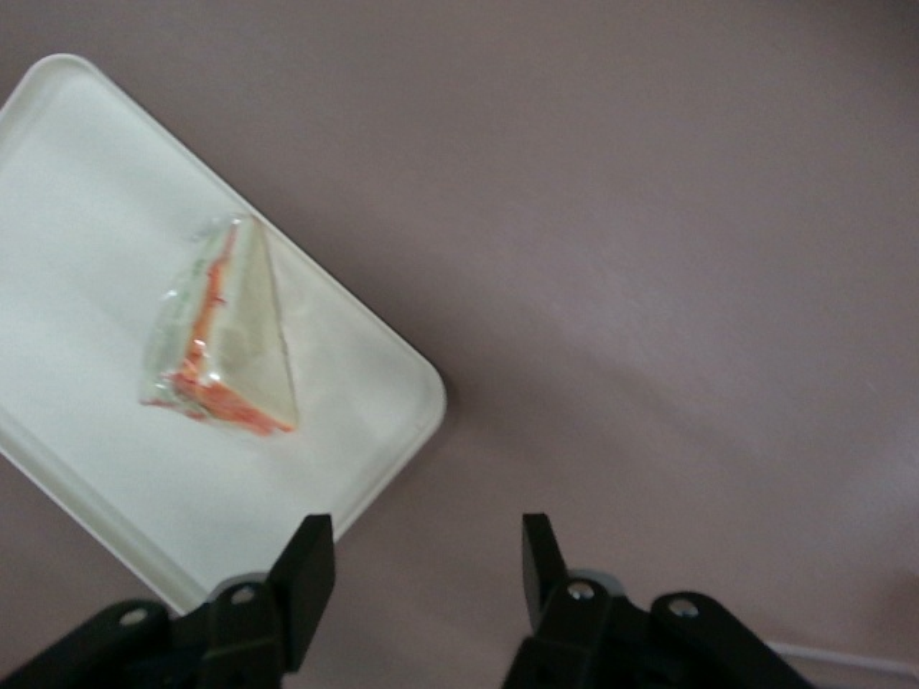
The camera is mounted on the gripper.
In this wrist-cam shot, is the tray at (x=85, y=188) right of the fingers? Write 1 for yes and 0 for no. 0
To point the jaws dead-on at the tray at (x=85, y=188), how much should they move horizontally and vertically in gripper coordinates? The sideways and vertical offset from the gripper's axis to the tray at (x=85, y=188) is 267 mm to the left and 135 mm up.
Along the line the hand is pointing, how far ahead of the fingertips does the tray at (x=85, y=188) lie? Only counting the approach direction, the tray at (x=85, y=188) is forward of the fingertip plane by 260 mm.
